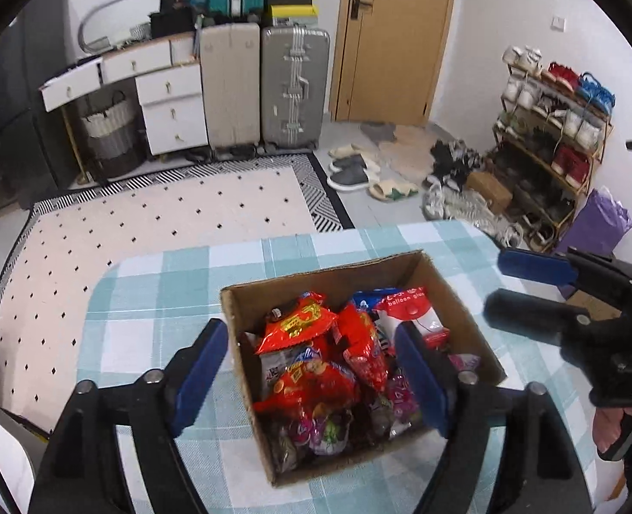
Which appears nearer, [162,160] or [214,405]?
[214,405]

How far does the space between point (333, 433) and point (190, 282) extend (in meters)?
0.289

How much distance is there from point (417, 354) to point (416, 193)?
1.687 metres

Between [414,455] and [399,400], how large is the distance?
89mm

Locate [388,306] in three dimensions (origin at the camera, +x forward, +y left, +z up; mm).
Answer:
(263, -75, -51)

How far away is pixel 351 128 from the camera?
7.509ft

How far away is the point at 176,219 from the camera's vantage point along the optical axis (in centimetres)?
126.9

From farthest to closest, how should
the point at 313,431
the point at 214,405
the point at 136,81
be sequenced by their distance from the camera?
the point at 136,81, the point at 214,405, the point at 313,431

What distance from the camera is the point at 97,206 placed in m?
1.307

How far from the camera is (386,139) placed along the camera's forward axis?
2.216 metres

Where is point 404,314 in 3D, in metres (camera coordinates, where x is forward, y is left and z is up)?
(0.257, -0.090, -0.059)

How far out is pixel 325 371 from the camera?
0.659ft

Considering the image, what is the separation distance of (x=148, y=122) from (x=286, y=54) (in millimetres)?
958

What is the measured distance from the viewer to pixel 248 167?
1646 millimetres

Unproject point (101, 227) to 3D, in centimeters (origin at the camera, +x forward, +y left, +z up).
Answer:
(119.0, 127.3, 17.1)

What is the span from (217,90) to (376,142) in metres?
1.399

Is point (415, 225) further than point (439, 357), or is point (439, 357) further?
point (415, 225)

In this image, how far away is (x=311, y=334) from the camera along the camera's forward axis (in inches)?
8.68

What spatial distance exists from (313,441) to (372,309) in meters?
0.143

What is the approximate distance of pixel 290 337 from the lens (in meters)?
0.224

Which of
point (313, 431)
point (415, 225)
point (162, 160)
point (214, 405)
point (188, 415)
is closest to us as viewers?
point (188, 415)

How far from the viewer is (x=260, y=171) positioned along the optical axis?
162.6 centimetres

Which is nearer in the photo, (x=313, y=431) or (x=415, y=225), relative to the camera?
(x=313, y=431)
